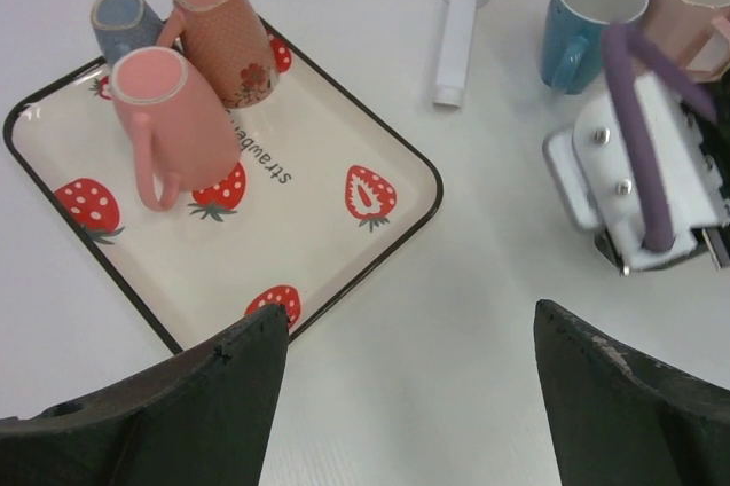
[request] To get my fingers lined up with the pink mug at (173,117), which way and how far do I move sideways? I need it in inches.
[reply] left 7.1 in
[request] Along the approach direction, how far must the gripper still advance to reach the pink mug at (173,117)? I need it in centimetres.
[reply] 23.5 cm
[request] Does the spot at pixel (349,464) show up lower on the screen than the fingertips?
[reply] yes
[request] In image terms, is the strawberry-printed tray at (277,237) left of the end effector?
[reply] yes
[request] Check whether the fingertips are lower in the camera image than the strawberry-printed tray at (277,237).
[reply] yes
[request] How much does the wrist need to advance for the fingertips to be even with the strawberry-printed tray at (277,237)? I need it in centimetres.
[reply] 20.2 cm
